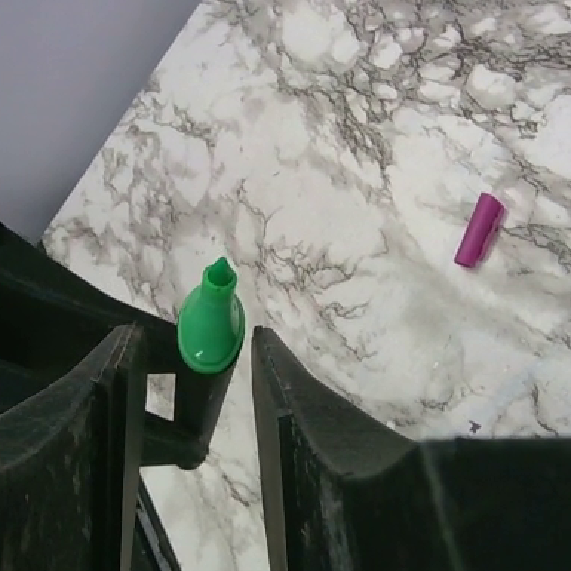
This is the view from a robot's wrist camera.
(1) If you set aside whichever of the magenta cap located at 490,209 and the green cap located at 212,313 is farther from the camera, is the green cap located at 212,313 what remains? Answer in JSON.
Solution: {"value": "yes"}
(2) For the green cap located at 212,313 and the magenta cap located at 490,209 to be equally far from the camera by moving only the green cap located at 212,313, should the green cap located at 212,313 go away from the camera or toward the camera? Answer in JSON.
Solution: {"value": "away from the camera"}
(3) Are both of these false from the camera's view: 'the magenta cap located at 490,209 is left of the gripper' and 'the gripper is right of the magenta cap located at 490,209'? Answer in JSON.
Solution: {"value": "yes"}
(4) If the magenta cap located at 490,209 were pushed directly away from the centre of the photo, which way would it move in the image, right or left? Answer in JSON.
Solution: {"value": "right"}
